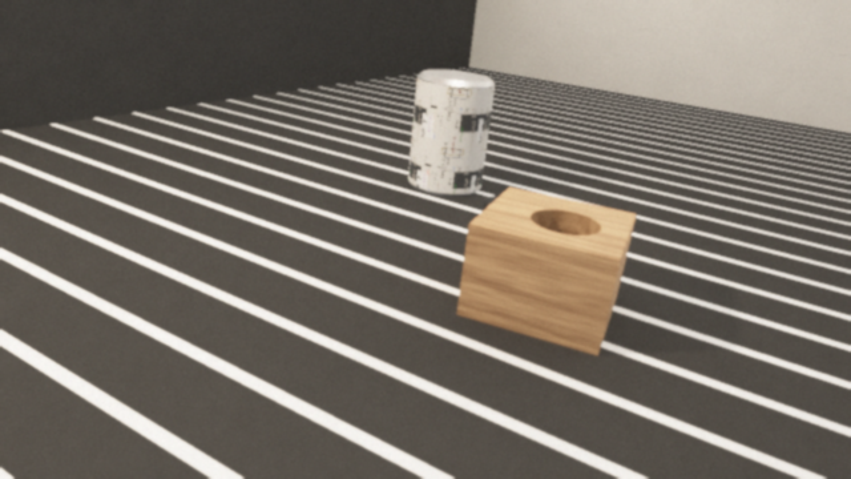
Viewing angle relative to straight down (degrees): 67
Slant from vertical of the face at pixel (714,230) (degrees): 90
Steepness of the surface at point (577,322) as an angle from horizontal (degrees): 90
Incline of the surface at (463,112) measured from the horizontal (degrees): 90
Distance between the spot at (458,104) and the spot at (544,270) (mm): 252
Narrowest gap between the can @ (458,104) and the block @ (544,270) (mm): 148
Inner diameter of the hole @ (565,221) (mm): 44
